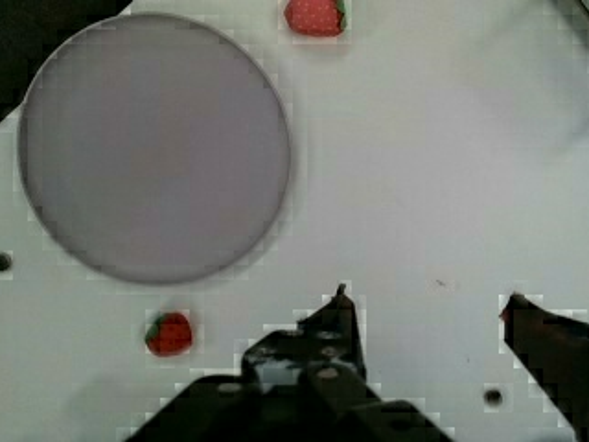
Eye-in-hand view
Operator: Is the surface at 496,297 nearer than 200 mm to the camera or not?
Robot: No
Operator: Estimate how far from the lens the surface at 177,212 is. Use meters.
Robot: Approximately 0.544 m
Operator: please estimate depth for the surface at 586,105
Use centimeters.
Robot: Approximately 52.9 cm
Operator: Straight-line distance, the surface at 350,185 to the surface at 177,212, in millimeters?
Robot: Approximately 167 mm
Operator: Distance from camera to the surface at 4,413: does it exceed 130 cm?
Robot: No
